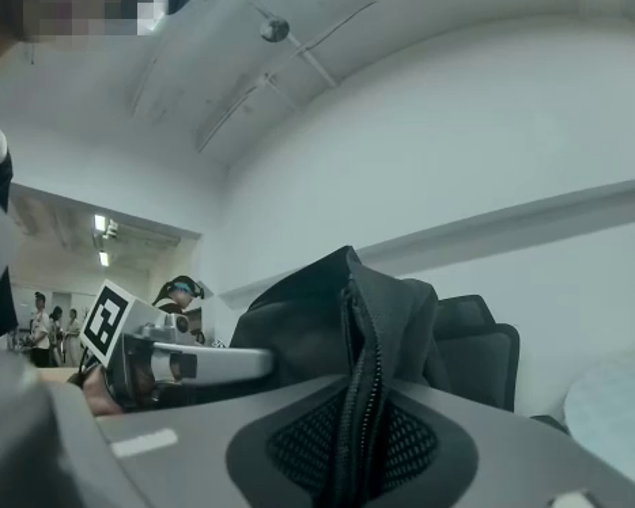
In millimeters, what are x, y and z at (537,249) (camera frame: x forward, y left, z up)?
(626, -1012, 57)

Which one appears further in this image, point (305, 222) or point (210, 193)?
point (210, 193)

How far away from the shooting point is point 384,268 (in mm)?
1139

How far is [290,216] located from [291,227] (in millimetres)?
101

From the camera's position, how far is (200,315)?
2.244 meters

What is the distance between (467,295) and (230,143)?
2994 mm

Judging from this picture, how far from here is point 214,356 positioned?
14.9 cm

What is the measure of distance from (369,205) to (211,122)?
2.498 m

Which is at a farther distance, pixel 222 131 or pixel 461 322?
pixel 222 131

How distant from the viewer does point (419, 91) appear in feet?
3.733

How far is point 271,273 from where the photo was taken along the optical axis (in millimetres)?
1524

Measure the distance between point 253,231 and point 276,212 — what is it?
0.324m

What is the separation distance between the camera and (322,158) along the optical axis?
4.986 feet

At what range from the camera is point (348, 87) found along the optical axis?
1.660 meters

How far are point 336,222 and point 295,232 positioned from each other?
13.87 inches

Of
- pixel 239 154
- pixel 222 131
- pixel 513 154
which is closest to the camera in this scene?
pixel 513 154

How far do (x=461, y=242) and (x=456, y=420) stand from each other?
1.090 meters

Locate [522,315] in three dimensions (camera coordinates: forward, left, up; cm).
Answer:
(60.3, -90.3, -25.9)

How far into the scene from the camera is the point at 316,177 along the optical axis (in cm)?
149.7

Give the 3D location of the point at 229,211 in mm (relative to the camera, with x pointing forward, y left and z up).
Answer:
(2379, 1024, 499)

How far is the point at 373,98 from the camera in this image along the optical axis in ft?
4.585

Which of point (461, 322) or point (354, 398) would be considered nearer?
point (354, 398)

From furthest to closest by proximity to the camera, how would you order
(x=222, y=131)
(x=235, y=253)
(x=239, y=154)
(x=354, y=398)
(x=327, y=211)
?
(x=239, y=154), (x=222, y=131), (x=235, y=253), (x=327, y=211), (x=354, y=398)
